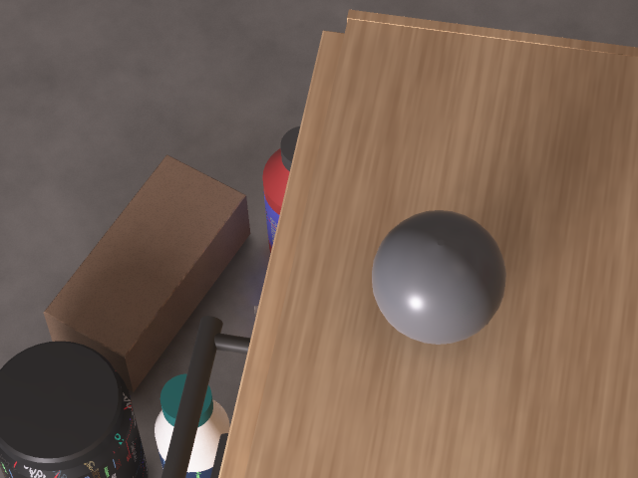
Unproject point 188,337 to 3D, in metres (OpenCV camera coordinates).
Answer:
(-0.088, 0.066, 1.259)

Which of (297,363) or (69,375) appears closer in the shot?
(297,363)

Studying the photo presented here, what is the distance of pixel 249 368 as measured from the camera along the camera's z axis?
809 mm

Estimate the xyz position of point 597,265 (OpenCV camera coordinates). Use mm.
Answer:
(123, 12, 823)

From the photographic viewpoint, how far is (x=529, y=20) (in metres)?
1.390

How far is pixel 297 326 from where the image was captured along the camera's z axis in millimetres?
811

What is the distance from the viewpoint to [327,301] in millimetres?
817

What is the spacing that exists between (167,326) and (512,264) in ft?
1.496

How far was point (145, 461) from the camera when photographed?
3.886 feet

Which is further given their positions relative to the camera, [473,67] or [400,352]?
[473,67]

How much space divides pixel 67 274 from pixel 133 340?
110 mm

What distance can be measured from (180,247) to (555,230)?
44.9 cm

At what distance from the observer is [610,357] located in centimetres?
79.9

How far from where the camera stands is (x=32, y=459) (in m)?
1.082

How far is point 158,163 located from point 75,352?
250mm

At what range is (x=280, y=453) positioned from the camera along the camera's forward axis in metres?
0.780

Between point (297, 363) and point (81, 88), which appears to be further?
point (81, 88)
